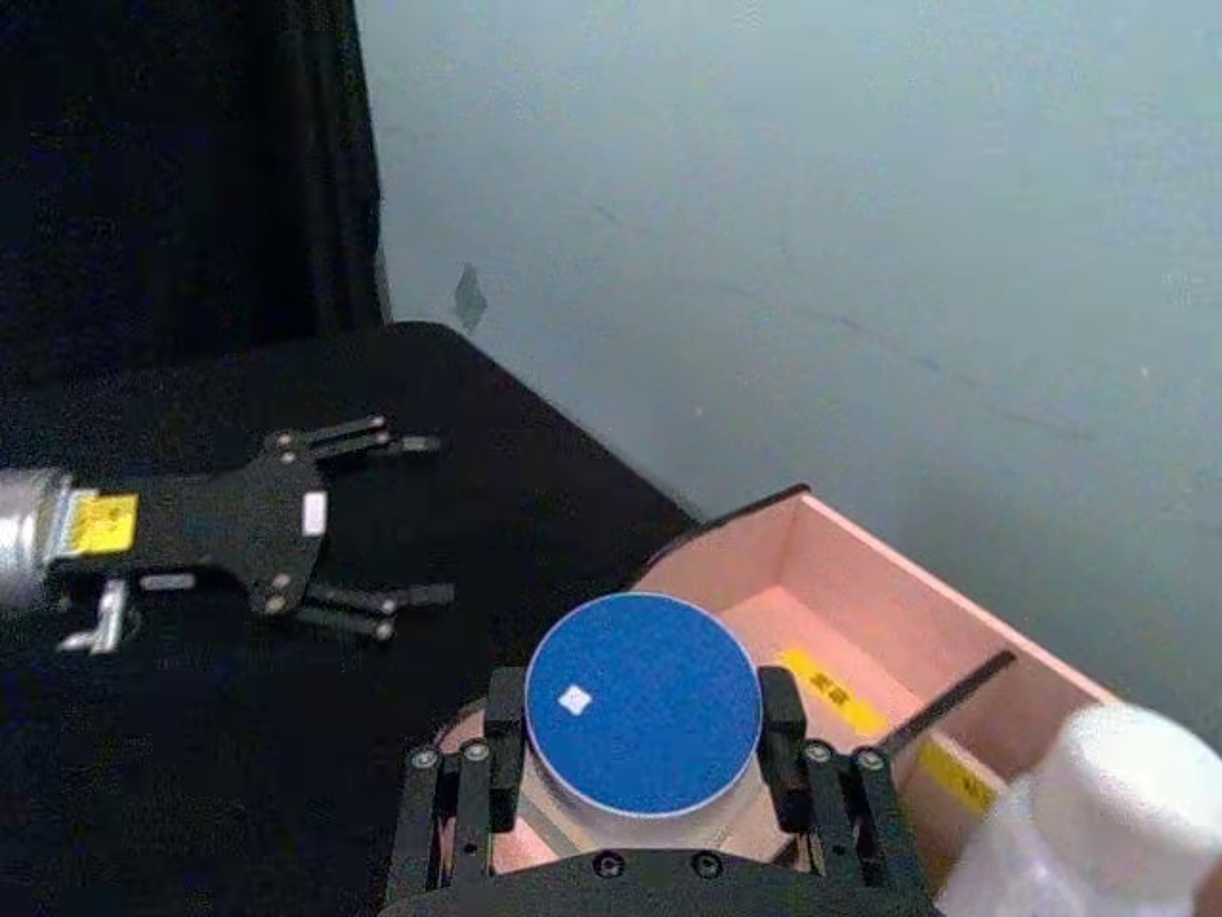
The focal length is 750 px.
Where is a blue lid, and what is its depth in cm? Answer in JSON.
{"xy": [642, 688], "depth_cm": 15.2}
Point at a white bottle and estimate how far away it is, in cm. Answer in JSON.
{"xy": [1110, 831], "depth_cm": 15.9}
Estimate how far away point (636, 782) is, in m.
0.14
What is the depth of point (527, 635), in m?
0.45
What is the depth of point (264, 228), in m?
0.81
